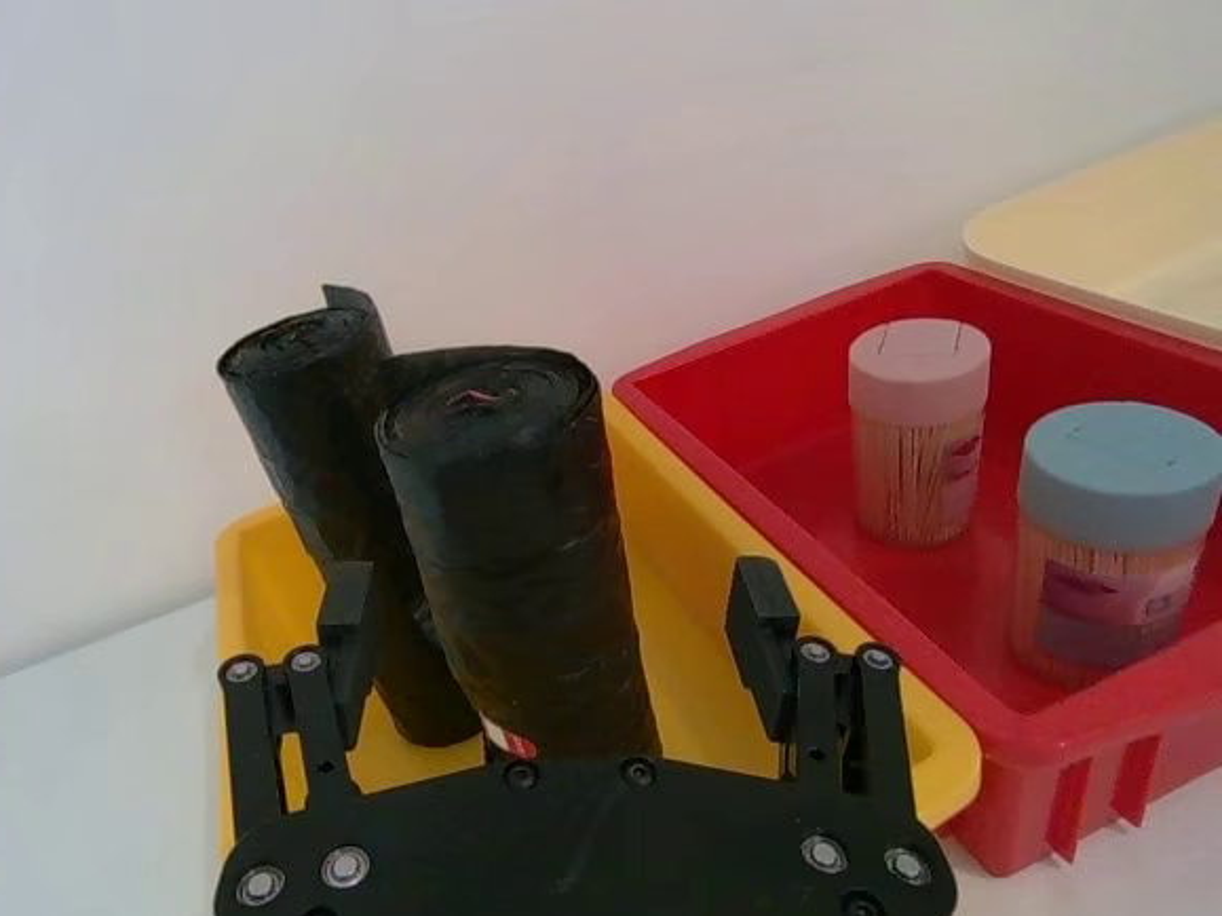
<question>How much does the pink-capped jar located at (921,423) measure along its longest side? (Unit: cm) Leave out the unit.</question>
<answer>8.5</answer>
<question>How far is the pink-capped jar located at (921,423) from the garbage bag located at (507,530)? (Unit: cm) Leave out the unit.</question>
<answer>19.1</answer>
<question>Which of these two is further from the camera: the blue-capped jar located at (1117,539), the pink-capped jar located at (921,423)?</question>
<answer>pink-capped jar</answer>
